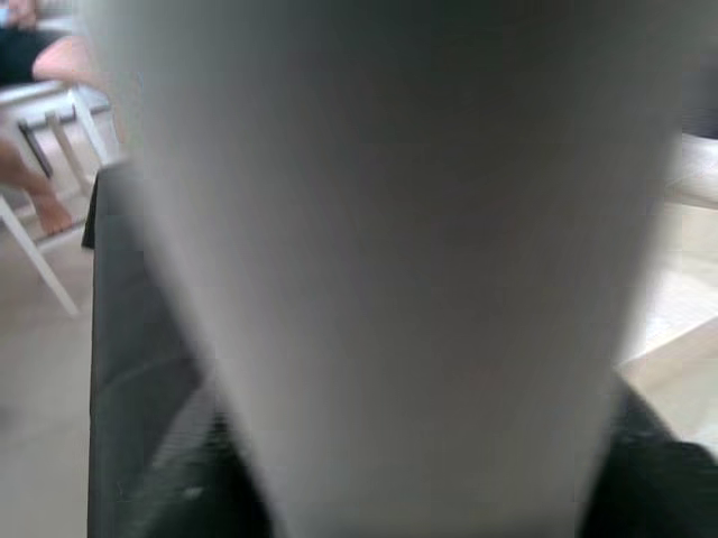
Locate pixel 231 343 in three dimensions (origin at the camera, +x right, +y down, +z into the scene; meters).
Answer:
(-0.017, 0.010, 0.059)

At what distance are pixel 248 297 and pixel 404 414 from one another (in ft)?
0.077

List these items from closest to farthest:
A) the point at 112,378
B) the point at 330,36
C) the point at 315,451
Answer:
1. the point at 330,36
2. the point at 315,451
3. the point at 112,378

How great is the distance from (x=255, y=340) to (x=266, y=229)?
0.051ft

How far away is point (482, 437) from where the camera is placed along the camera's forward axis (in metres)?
0.056

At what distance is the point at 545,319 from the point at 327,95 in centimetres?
3.3

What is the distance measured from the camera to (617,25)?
3.9 cm

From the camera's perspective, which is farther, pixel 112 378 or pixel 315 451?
pixel 112 378

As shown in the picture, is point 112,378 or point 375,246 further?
point 112,378

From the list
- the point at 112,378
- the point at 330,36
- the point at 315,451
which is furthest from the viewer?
the point at 112,378

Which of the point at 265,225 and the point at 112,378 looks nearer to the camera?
the point at 265,225

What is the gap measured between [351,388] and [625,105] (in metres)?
0.041

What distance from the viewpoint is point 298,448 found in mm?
62

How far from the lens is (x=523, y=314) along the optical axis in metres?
0.049

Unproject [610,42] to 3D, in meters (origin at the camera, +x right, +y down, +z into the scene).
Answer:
(0.022, -0.019, 0.040)

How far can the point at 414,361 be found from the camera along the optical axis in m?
0.052

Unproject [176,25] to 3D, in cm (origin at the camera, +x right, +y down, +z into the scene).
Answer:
(-1.7, -2.3, 4.3)

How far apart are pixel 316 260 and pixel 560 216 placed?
2.5 cm

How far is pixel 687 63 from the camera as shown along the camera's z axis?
4.1 centimetres

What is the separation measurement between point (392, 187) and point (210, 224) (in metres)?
0.022

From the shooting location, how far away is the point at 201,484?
6.2 centimetres

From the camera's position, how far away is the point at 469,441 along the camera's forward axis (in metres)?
0.056

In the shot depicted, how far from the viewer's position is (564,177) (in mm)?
43
